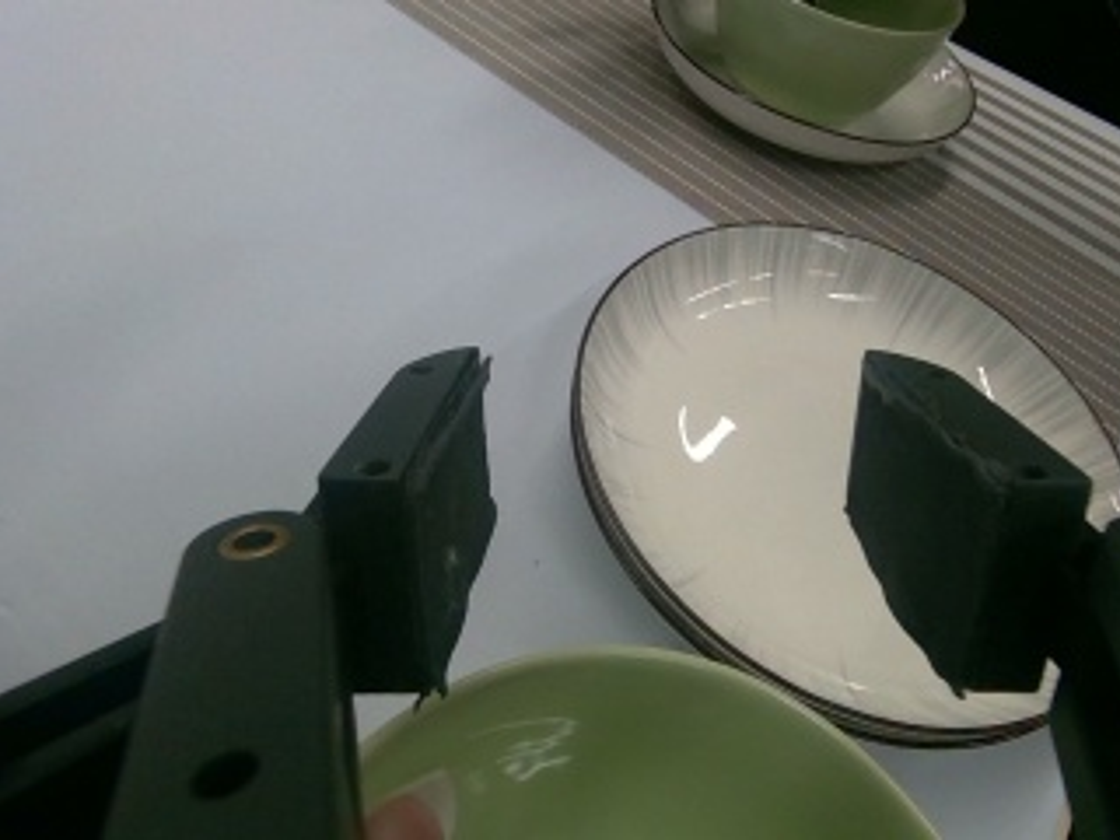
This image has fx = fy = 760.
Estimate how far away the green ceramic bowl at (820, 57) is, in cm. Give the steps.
True size ≈ 9.2 cm
Edge pixels: (726, 64), (922, 64)
Size in pixels = 922 - 726 = 196 px
Depth = focal length · true size / size in pixels = 760 · 9.2 / 196 = 35.7 cm
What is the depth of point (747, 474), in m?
0.247
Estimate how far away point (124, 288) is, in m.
0.251
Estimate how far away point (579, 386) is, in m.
0.217
